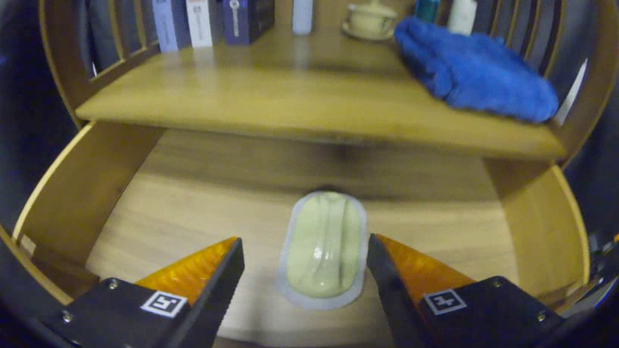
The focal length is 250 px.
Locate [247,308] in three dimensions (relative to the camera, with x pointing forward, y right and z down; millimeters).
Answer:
(188, -54, 140)

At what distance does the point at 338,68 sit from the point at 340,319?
0.949 feet

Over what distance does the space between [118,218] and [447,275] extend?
1.046 ft

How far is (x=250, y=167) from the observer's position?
0.301 meters

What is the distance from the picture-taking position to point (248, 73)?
9.06 inches

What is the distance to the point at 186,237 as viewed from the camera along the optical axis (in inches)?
9.00

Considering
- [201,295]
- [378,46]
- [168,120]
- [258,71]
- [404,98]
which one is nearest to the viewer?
[201,295]

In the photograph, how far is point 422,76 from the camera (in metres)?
0.216

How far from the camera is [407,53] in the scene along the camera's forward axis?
0.778ft

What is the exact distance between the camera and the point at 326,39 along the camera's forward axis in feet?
1.089

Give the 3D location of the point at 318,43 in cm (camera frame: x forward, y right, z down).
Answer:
(31.4, 1.4, -21.6)

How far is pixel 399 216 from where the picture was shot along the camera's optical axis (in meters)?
0.259

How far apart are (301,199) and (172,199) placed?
5.96 inches

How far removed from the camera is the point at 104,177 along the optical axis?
21.7cm

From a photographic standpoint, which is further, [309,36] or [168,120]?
[309,36]

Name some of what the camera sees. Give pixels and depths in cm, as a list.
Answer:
- small white bottle (304, 0): 27.3 cm
- teal container (428, 0): 25.5 cm
- white pump bottle (463, 5): 25.3 cm
- countertop (304, 102): 19.3 cm
- folded blue towel (475, 69): 17.1 cm
- saucer (373, 38): 30.9 cm

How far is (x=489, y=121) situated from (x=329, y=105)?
162 millimetres

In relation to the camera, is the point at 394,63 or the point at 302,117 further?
the point at 394,63
